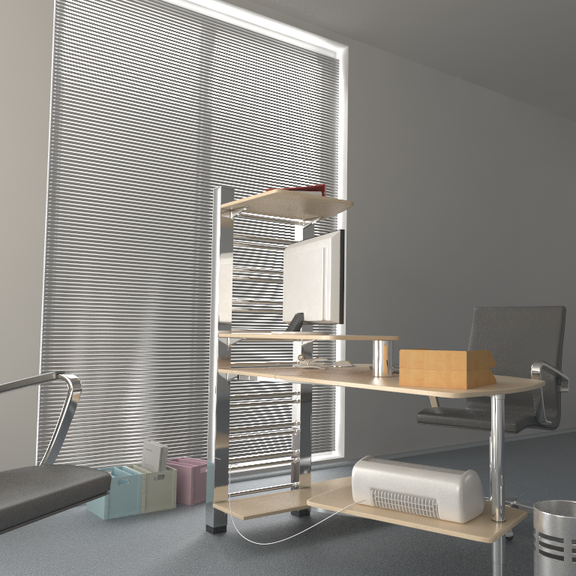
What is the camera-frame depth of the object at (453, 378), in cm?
222.3
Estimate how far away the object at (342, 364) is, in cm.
332.5
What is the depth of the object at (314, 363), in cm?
319.1
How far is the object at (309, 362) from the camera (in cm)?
308.7
